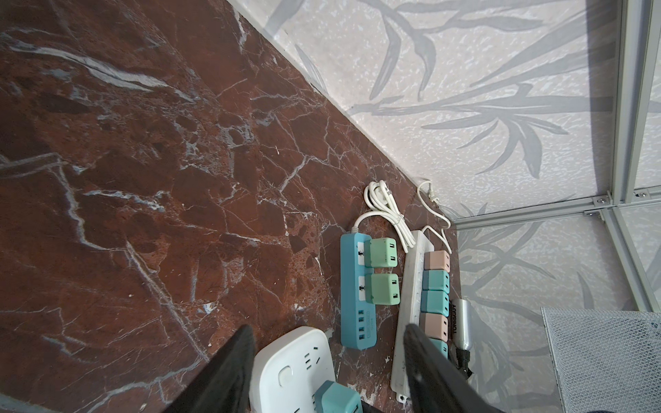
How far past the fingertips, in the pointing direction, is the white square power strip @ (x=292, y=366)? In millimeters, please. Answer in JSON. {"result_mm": 94}
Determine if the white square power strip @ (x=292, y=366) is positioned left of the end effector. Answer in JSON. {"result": true}
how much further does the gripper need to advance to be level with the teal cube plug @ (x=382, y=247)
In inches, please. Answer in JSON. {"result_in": 9.0}
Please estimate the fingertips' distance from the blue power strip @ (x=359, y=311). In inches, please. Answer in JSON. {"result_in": 11.0}
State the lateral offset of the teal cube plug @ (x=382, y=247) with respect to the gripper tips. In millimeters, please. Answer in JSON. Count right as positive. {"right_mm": 84}
